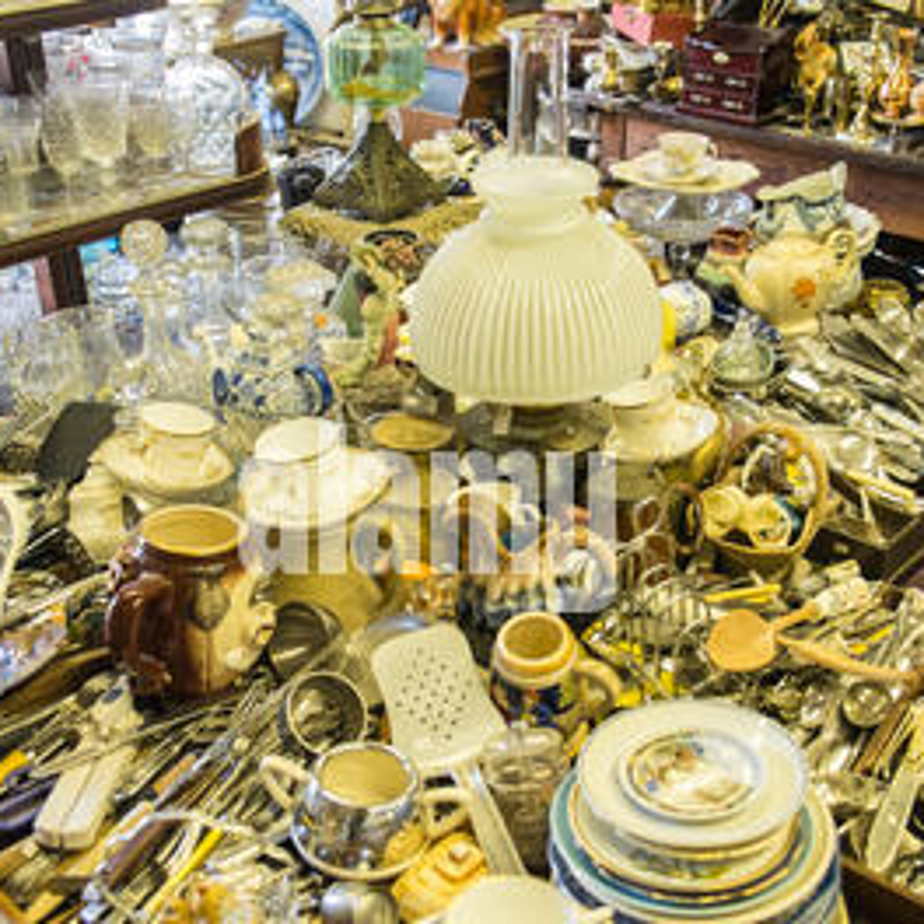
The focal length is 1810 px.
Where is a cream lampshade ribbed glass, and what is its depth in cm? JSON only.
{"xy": [533, 292], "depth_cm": 154.2}
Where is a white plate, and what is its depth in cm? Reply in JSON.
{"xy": [722, 911], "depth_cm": 124.4}
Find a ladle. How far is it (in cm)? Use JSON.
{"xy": [764, 638], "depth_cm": 156.7}
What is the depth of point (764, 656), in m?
1.556
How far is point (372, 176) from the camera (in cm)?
208.9
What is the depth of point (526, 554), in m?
1.548
